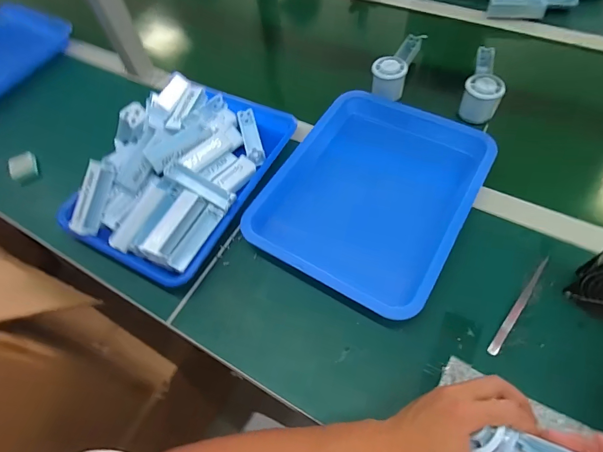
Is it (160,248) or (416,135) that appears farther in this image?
(416,135)

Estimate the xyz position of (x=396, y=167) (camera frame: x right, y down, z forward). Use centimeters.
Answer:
(16.6, -10.3, 63.4)

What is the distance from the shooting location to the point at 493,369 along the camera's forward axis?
0.413 m

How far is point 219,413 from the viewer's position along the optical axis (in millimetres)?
660

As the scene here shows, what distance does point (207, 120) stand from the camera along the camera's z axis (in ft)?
1.866

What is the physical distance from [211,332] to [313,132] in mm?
333

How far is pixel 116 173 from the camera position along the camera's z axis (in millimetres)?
528

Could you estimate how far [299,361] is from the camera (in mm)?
438

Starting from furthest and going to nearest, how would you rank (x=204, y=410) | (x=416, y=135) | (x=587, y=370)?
1. (x=204, y=410)
2. (x=416, y=135)
3. (x=587, y=370)

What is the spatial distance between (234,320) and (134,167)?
0.872 ft

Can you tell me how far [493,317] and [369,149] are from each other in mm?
330

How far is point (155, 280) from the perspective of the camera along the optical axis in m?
0.474

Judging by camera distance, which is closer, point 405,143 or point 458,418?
point 458,418

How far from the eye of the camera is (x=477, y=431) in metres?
0.330

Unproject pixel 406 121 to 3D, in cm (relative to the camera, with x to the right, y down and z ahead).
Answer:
(17.4, -17.3, 60.3)

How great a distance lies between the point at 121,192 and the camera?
21.25 inches

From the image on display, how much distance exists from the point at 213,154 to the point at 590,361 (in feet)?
1.832

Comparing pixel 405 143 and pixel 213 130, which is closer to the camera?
pixel 213 130

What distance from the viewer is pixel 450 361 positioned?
1.376 feet

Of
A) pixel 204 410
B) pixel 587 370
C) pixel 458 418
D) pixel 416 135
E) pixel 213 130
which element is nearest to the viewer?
pixel 458 418

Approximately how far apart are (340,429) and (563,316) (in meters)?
0.297

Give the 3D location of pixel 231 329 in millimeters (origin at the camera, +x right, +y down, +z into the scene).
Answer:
(-89, 132, 463)

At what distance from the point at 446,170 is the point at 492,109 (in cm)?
12.1
